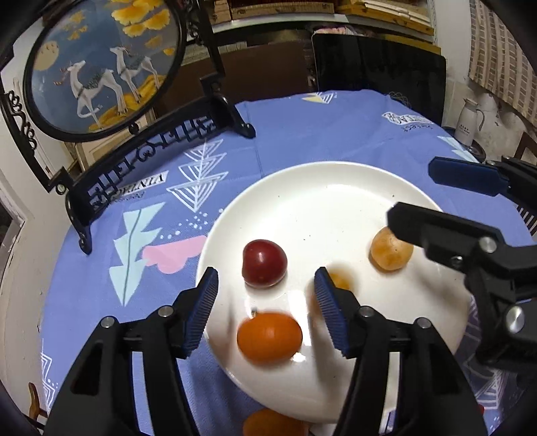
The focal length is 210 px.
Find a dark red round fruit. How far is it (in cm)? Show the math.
Pixel: (263, 258)
Endpoints: (264, 239), (264, 287)
Apparent size = 287 - 239 = 48 px
Actual size ≈ 3.8 cm
Depth = focal length · actual size / apparent size = 210 · 3.8 / 48 = 16.6 cm
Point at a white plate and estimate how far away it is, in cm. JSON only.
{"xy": [323, 211], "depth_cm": 22.1}
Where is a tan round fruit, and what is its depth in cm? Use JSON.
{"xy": [392, 253], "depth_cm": 15.0}
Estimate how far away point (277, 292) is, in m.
0.174
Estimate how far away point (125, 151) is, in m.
0.292
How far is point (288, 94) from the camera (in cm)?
95.0
